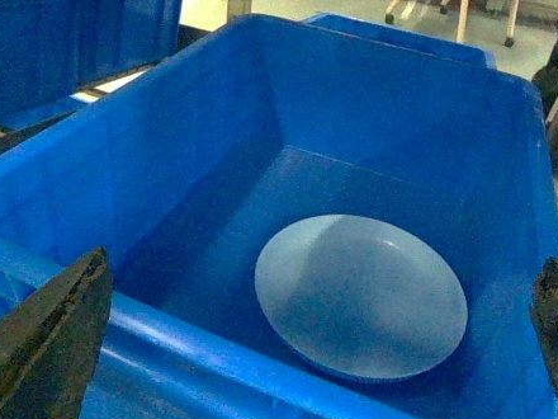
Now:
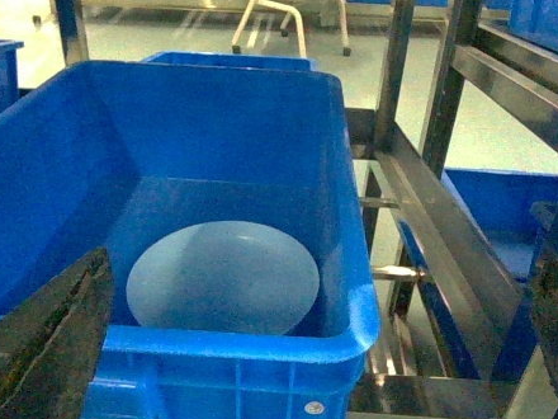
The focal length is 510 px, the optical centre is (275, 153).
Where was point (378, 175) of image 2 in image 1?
hidden
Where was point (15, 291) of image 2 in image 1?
[148, 238]
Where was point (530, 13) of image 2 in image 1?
out of view
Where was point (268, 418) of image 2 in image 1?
out of view
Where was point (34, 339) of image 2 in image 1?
on the gripper
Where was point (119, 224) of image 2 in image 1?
[256, 191]
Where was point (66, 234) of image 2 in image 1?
[203, 189]
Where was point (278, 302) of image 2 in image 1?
[413, 329]
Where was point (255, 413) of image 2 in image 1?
out of view
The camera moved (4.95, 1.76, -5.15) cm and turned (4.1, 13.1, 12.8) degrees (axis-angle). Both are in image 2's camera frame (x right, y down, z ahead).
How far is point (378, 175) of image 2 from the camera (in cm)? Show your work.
Same point in image 1: hidden, so can't triangulate
Depth by eye ≈ 99.7 cm
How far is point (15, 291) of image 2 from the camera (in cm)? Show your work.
Same point in image 1: (148, 238)
Lens distortion: small
Corrected for the turn = (148, 238) rotated by (-4.1, -13.1, -12.8) degrees = (41, 328)
Disparity in y = 328 - 291 = 37 px
Pixels from centre = 328 - 153 = 175 px
Depth = (focal length · move down - pixels from centre · move ahead) / disparity = (510 · 1.76 - 175 · (-5.15)) / 37 = (897.6 - (-901.25)) / 37 = 1798.85 / 37 = 48.6 cm
